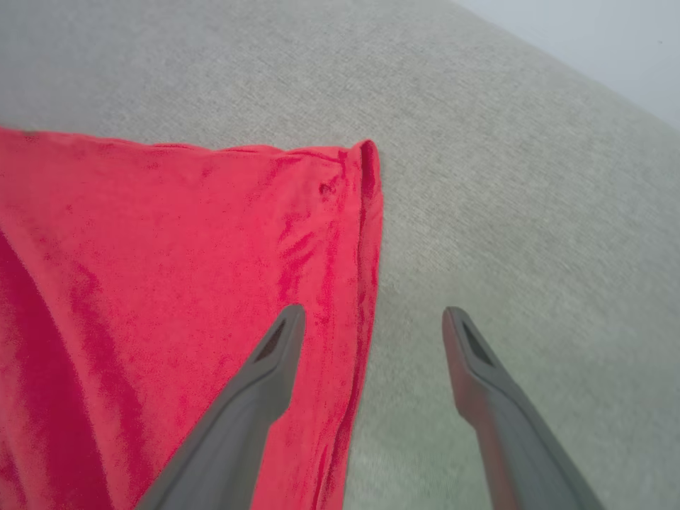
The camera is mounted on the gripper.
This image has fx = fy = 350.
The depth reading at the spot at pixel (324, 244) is 19.3 centimeters.
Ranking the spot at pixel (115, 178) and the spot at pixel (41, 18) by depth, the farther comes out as the spot at pixel (41, 18).
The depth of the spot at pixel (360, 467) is 16.9 centimeters.
